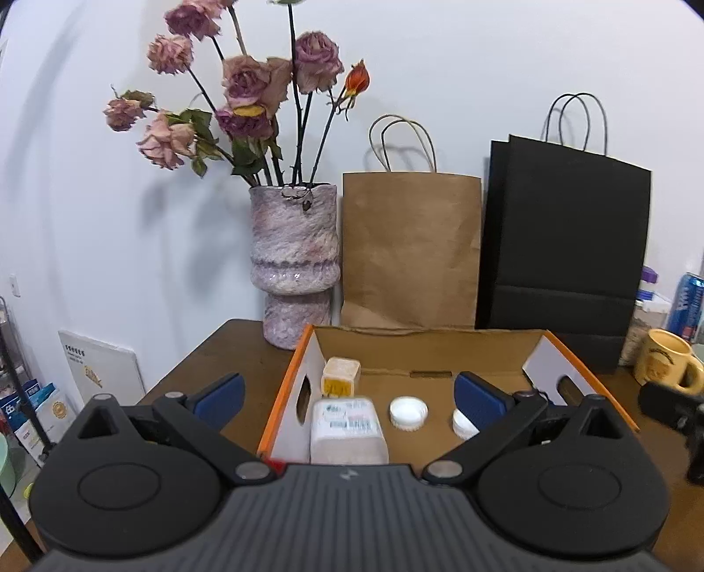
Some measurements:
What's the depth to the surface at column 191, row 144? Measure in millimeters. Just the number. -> 344
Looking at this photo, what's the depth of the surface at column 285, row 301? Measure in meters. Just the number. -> 0.465
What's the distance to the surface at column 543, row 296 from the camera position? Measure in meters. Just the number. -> 0.398
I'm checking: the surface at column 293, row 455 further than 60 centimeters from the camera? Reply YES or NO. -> NO
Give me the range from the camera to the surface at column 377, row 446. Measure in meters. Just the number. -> 0.256
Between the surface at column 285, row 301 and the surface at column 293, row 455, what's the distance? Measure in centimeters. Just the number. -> 25.3
